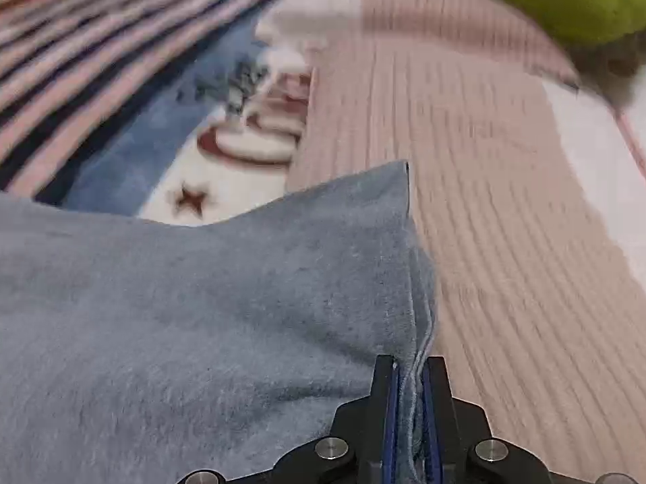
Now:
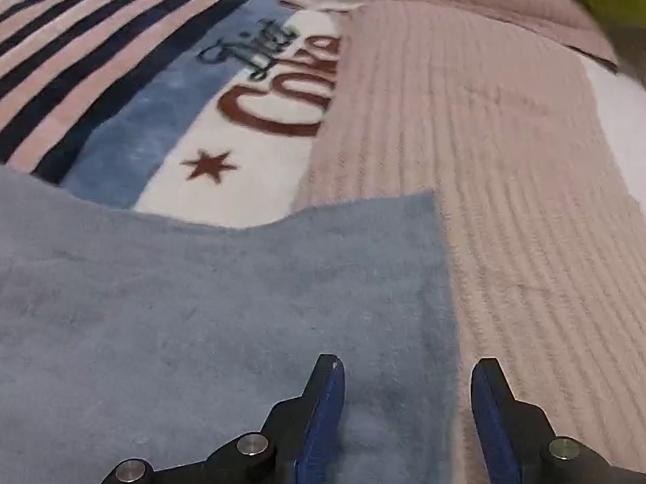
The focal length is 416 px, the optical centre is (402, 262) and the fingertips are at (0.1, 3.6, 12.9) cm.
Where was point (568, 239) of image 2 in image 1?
[526, 251]
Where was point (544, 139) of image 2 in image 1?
[505, 159]
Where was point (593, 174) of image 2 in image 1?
[553, 190]
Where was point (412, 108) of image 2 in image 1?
[378, 135]
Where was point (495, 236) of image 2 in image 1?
[457, 251]
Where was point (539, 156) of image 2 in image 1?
[500, 175]
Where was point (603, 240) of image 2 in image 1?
[563, 250]
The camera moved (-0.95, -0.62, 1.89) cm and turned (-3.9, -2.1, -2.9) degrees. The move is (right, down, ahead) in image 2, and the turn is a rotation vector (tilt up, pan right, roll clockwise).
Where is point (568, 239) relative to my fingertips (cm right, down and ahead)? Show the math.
Same point in image 1: (526, 251)
Lens distortion: too large to triangulate
Depth by eye ≈ 24.1 cm
Right of the camera ≈ 10.2 cm
Down from the camera ≈ -1.4 cm
Offset = (right, down, depth) − fingertips = (10.2, -1.4, 24.1) − (0.1, 3.6, 12.9) = (10.1, -5.0, 11.2) cm
Between the fingers? no
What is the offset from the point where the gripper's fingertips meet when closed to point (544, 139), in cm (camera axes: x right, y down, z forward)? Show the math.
Same point in image 1: (505, 159)
Lens distortion: too large to triangulate
Depth by eye ≈ 31.0 cm
Right of the camera ≈ 11.4 cm
Down from the camera ≈ -9.9 cm
Offset = (right, down, depth) − fingertips = (11.4, -9.9, 31.0) − (0.1, 3.6, 12.9) = (11.3, -13.5, 18.1) cm
Between the fingers? no
